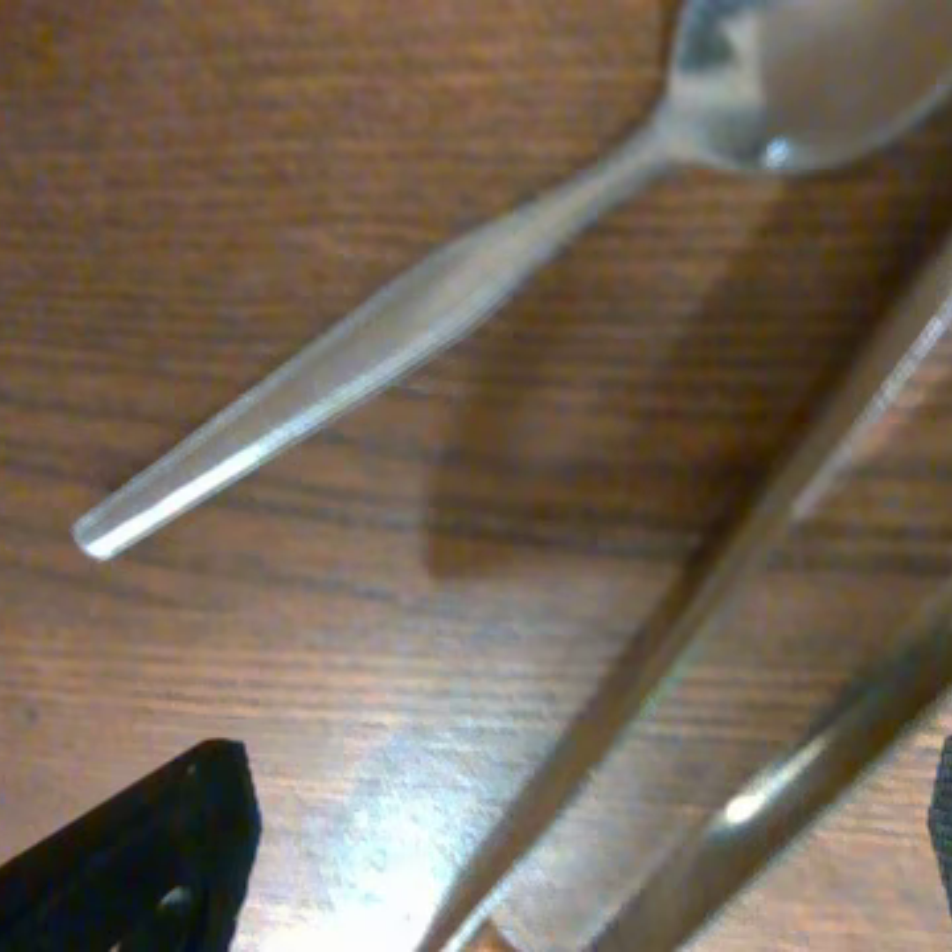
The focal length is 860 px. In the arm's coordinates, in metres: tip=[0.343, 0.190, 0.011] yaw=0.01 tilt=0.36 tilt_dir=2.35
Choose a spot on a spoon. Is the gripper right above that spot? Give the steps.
Spoon: at (805, 78)
Where the gripper would land: (632, 699)
Gap right in the image ≈ 0.019 m
Gap up in the image ≈ 0.077 m
Image right, in the arm's axes = (cos(yaw), sin(yaw)) = (cos(0.01), sin(0.01)) = (1.000, 0.010)
Image up, in the arm's axes = (-sin(yaw), cos(yaw)) = (-0.010, 1.000)
Move = gap right · image right + gap up · image up = 0.019 · (1.000, 0.010) + 0.077 · (-0.010, 1.000) = (0.018, 0.077) m
New position = tip + move = (0.343, 0.190) + (0.018, 0.077) = (0.361, 0.267) m
Distance to move = √(0.018² + 0.077²) = 0.079 m
Lined up (within 0.02 m)? 0.079 ≥ 0.02, so no
